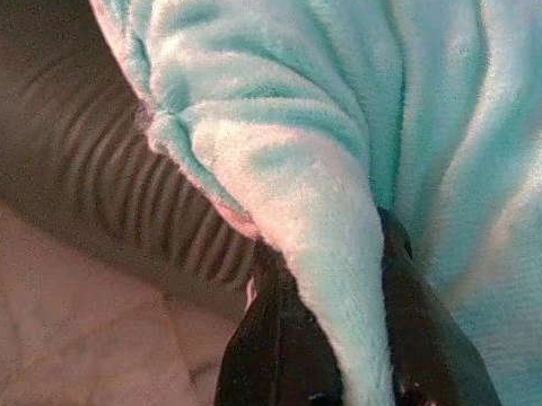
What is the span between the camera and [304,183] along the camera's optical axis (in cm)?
6.8

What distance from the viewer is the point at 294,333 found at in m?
0.060

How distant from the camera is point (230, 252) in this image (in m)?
0.499

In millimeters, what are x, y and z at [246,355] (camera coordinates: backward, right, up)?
(-62, -3, -21)

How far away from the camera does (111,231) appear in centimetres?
53.7

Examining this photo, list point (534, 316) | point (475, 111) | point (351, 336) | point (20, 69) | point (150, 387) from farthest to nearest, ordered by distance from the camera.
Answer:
point (150, 387), point (20, 69), point (475, 111), point (534, 316), point (351, 336)

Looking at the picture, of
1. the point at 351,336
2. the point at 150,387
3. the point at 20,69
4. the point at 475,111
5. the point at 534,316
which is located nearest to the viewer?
the point at 351,336

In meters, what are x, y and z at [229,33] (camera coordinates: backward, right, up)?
(-0.098, -0.009, 0.036)

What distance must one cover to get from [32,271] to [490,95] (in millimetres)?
940

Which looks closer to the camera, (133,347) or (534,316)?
(534,316)

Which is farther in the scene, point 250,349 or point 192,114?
point 192,114

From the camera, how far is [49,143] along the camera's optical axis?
1.630 ft

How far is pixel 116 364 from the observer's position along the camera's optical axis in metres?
0.804

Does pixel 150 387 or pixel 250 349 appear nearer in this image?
pixel 250 349

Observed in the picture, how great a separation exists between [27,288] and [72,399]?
0.769 feet

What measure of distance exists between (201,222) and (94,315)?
0.473 meters

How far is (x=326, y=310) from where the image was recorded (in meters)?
0.061

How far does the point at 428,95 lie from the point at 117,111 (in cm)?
45.8

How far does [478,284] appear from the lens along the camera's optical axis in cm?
9.1

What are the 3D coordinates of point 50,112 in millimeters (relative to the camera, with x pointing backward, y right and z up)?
(-498, -232, 96)

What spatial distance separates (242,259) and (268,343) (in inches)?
17.59

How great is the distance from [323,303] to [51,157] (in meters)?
0.503

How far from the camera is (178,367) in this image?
816mm
